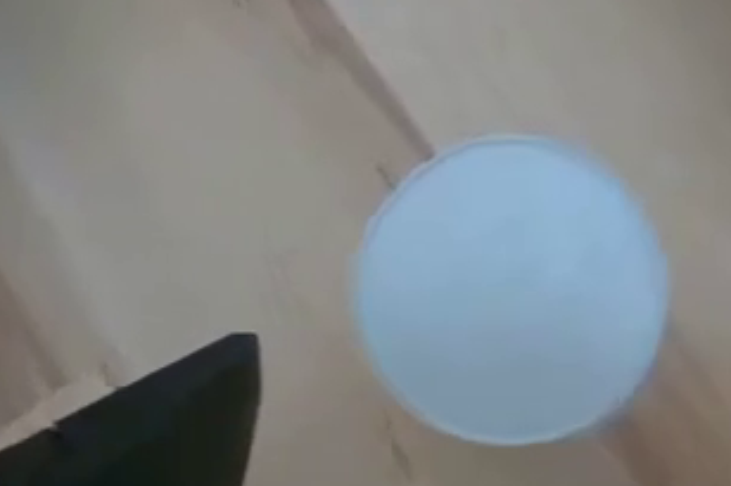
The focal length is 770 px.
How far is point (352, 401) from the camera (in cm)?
17.5
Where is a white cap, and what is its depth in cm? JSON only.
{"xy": [511, 261], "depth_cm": 11.6}
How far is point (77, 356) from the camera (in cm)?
18.2
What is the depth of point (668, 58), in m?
0.187
